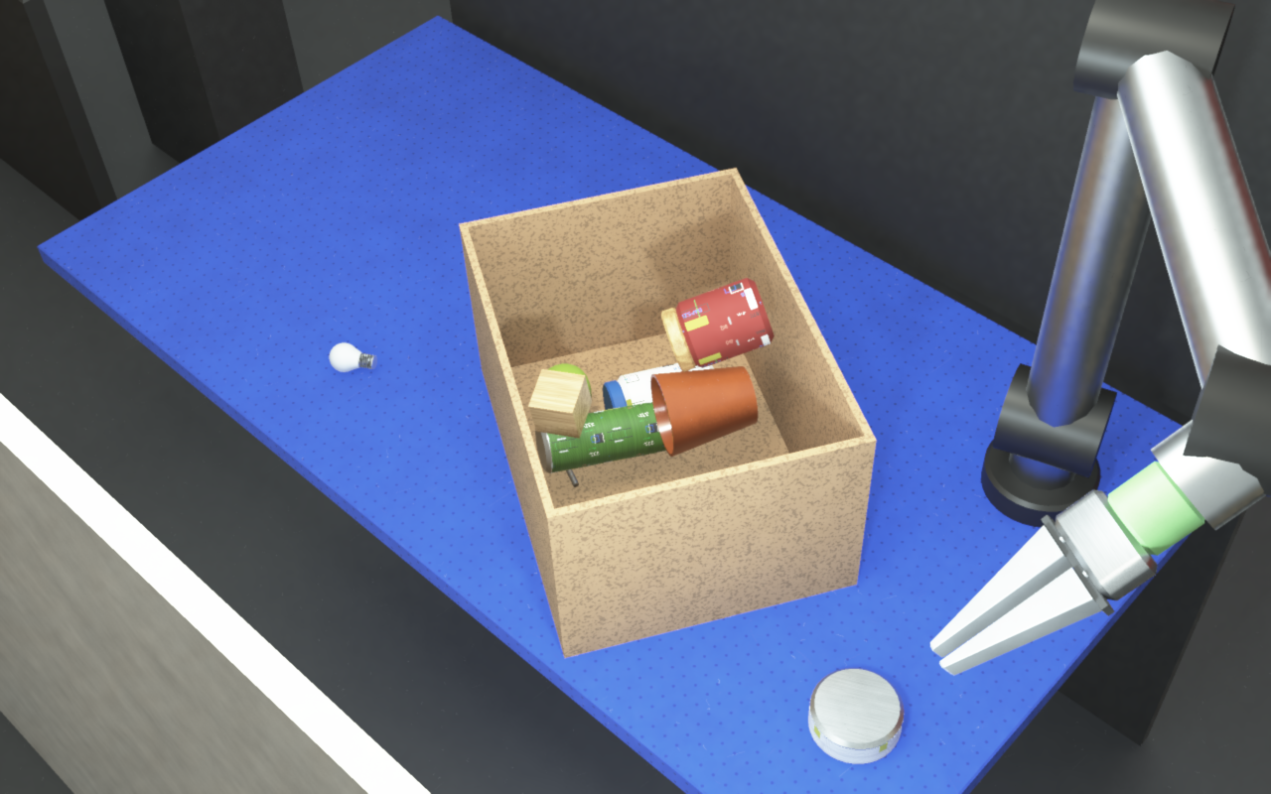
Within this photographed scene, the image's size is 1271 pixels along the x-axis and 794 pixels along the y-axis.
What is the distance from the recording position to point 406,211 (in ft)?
6.22

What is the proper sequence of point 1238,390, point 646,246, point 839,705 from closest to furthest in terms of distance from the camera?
point 1238,390 < point 839,705 < point 646,246

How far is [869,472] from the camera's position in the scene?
1.36 metres

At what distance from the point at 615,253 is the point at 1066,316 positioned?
19.67 inches

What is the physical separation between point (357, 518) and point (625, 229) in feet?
1.38

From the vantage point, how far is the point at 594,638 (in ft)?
4.69

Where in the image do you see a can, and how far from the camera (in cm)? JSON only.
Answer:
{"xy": [855, 716], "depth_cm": 134.8}

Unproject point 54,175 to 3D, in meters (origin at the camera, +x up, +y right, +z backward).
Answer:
(0.420, -1.100, -2.828)

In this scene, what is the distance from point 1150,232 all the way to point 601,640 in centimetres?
70.1

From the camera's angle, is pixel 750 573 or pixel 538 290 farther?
pixel 538 290

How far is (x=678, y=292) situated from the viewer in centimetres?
168.7

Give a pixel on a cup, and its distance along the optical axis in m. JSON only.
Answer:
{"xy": [702, 406], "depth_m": 1.442}

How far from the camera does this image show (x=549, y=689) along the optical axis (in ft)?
7.05

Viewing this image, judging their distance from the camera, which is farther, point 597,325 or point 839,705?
point 597,325

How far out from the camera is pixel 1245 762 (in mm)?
2036

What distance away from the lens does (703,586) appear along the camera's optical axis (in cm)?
141.6

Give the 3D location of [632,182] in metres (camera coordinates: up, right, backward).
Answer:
(0.276, -0.004, -1.921)

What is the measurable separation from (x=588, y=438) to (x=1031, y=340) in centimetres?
58.3

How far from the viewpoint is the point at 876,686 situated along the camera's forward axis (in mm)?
1369
